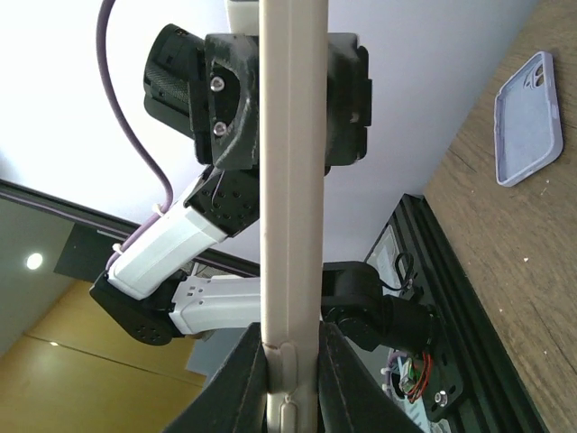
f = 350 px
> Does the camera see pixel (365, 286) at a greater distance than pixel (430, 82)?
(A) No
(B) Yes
(A) No
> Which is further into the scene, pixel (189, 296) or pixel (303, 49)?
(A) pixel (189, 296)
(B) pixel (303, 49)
(A) pixel (189, 296)
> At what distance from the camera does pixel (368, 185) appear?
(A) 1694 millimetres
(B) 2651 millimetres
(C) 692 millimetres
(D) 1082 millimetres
(C) 692 millimetres
